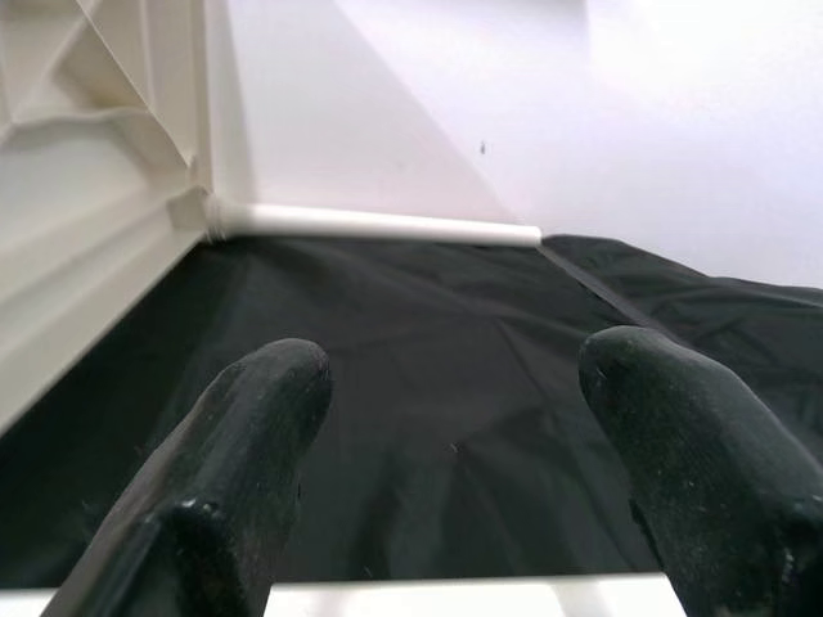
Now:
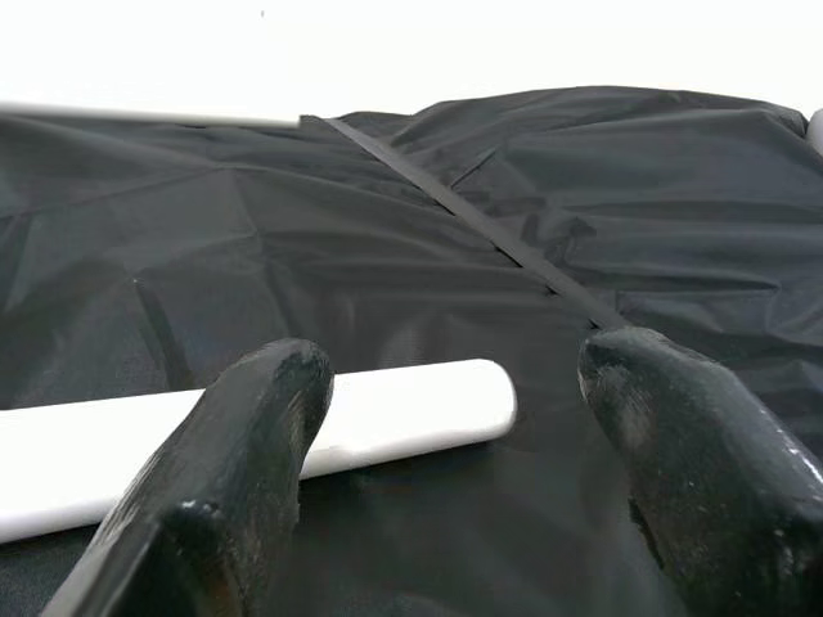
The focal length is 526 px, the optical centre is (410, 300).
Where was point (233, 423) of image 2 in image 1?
on the gripper
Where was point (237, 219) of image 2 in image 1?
[517, 378]
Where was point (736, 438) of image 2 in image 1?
on the gripper
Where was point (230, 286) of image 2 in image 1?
[551, 464]
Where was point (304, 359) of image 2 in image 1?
on the gripper
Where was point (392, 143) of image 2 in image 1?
[606, 279]
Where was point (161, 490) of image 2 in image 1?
on the gripper
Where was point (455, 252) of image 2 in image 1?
hidden
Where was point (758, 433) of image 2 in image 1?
on the gripper
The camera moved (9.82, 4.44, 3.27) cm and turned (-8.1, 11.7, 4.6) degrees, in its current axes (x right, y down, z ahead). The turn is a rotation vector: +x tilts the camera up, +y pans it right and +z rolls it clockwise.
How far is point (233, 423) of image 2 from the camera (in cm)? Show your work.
In image 1: it moves with the camera, so can't triangulate
Depth by eye ~ 6.6 cm
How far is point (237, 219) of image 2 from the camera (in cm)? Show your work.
In image 1: (517, 378)
Lens distortion: small
With the camera's turn undone = (517, 378) rotated by (8.1, -11.7, -4.6) degrees = (410, 298)
Parallax in x = 410 - 237 = 173 px
Pixels from centre = 410 - 410 = 0 px
Depth = (focal length * move right - pixels from centre * move ahead) / parallax = (526 * 9.82 - 0 * 3.27) / 173 = (5165.32 - 0) / 173 = 5165.32 / 173 = 29.9 cm
